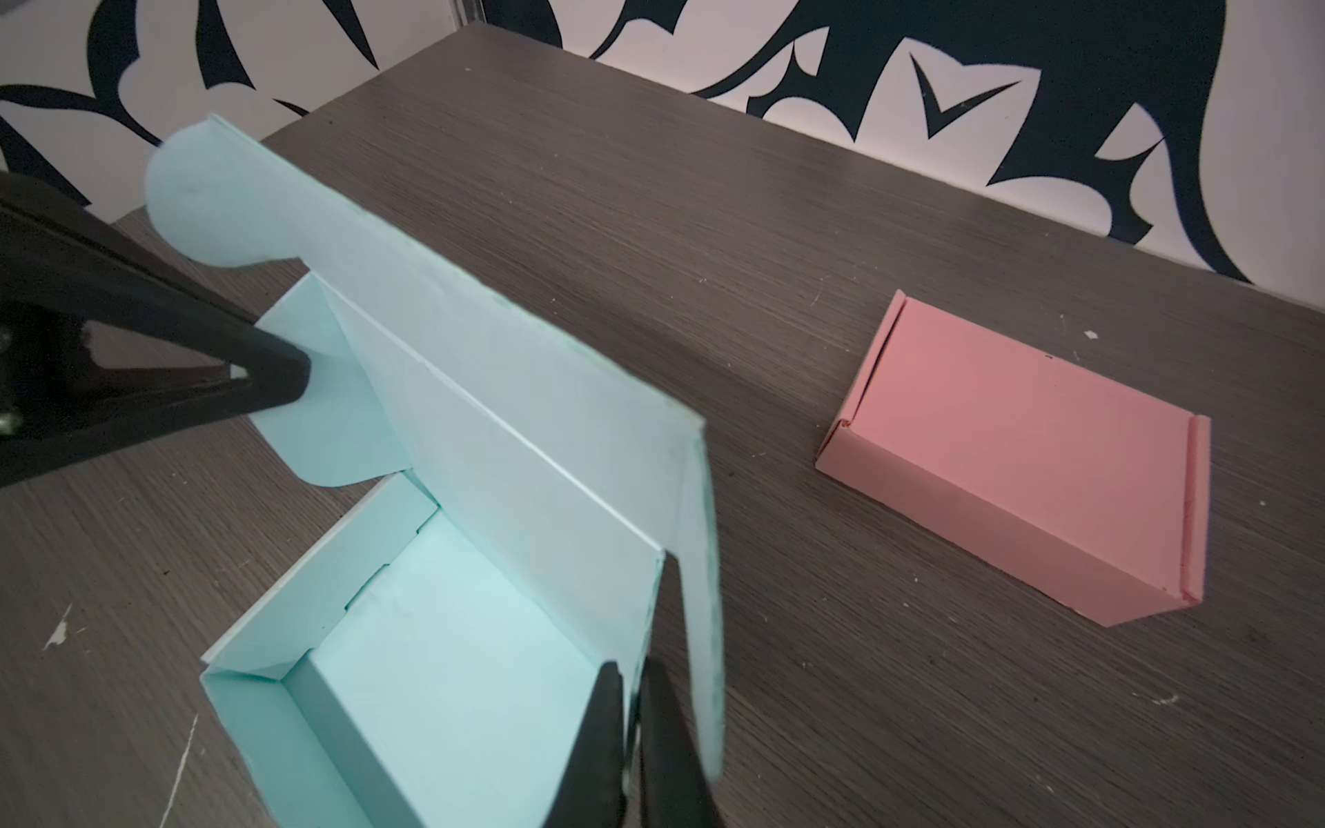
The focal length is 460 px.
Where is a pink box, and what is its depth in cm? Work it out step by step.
Pixel: (1023, 455)
Endpoints: (991, 563), (1086, 369)
Apparent size = √((1086 − 991)² + (563 − 369)²) = 216 px
True size ≈ 11.0 cm
Depth = focal length × true size ÷ apparent size = 460 × 11.0 ÷ 216 = 23.4 cm
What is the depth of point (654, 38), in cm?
51.0
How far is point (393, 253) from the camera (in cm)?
8.7
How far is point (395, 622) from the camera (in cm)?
23.1
